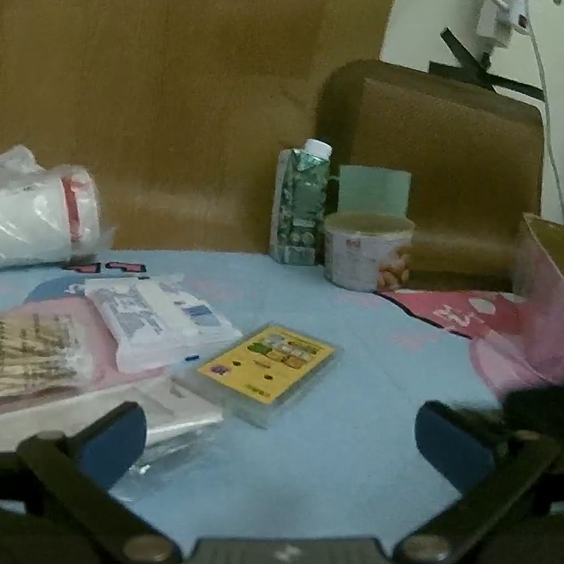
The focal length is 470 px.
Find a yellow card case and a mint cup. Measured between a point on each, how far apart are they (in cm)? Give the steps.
Yellow card case: pixel (266, 366), depth ≈ 25.3 cm
Mint cup: pixel (374, 192), depth ≈ 49.4 cm
Gap across the image ≈ 18.3 cm
Depth gap = 49.4 − 25.3 = 24.1 cm
Distance = √(gap across the image² + depth gap²) = √(18.3² + 24.1²) = 30.3 cm
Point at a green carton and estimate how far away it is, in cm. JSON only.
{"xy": [301, 208], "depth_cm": 47.4}
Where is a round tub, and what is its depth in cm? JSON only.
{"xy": [367, 249], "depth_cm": 40.5}
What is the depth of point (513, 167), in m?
0.594
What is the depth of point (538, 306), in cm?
32.7
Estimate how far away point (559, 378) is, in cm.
29.2
